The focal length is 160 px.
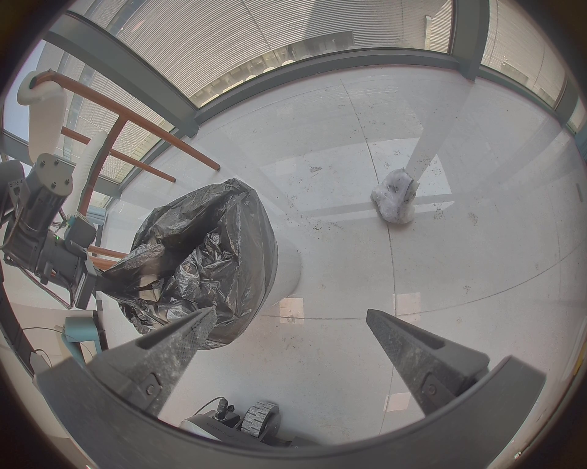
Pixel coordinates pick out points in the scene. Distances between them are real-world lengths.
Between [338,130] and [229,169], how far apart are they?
39.3cm

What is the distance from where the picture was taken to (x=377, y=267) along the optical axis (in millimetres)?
322

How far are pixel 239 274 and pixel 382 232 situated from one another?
1.042ft

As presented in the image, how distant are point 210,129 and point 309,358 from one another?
979 millimetres

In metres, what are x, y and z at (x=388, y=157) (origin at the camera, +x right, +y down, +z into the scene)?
(0.252, -0.205, 0.349)

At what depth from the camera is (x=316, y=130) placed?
433mm

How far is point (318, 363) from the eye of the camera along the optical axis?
1.054 ft

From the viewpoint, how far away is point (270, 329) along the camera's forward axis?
0.379m

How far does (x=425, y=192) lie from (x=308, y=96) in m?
0.514

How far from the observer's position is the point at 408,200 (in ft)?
0.855

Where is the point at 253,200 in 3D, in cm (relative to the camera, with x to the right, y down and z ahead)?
(-4.5, -4.1, 17.8)

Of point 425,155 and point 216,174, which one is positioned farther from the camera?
point 216,174

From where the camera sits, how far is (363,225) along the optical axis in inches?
13.70

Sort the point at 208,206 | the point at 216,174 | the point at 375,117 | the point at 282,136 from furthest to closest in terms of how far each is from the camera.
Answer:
the point at 216,174
the point at 282,136
the point at 375,117
the point at 208,206

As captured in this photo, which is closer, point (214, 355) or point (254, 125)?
point (214, 355)

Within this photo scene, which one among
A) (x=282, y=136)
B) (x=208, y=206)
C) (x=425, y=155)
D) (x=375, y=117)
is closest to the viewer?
(x=208, y=206)

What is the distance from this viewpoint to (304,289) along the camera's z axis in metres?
0.369

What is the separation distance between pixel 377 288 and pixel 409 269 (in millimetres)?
83

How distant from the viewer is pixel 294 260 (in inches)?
15.11

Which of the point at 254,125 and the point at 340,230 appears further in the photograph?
the point at 254,125

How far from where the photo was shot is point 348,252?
1.148ft

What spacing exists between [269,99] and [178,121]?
0.471 meters

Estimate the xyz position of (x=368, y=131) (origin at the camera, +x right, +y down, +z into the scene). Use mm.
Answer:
(218, -298, 376)
